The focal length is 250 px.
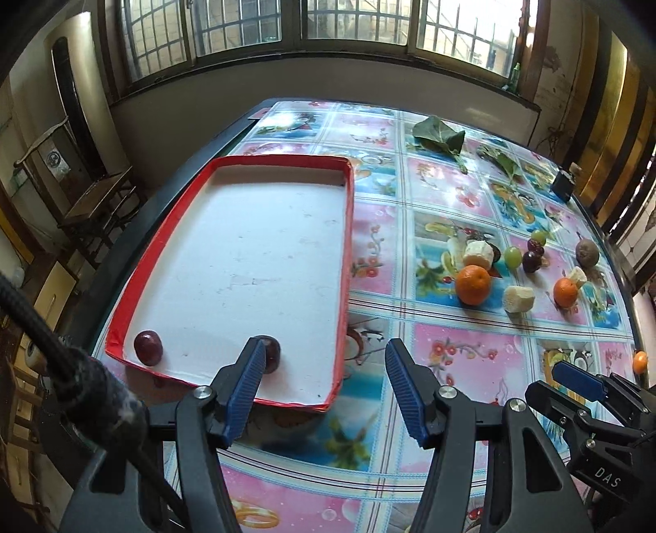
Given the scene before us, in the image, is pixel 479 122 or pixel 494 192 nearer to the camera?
pixel 494 192

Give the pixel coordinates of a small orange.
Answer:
[640,362]

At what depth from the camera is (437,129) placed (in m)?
0.431

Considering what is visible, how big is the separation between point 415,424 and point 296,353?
0.425 feet

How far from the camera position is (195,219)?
0.278 metres

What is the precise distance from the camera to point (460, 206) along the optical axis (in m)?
0.302

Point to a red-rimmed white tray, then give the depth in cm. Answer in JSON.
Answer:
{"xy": [347, 230], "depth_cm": 24.6}

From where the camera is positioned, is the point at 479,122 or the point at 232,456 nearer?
the point at 232,456

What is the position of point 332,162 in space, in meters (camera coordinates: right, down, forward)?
(0.010, -0.151, 0.308)

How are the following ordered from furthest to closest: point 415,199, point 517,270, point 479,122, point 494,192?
1. point 479,122
2. point 494,192
3. point 415,199
4. point 517,270

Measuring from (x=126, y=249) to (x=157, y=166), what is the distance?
1722 mm

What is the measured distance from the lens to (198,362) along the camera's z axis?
0.589ft

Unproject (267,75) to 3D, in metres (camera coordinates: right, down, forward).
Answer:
(-0.294, -1.033, 0.966)

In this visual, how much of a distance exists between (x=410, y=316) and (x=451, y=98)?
1309 mm

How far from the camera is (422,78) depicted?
0.880 metres

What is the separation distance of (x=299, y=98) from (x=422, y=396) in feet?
2.395

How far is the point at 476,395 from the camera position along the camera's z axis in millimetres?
165

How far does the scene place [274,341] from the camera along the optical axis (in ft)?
0.577

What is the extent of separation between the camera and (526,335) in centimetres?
19.3
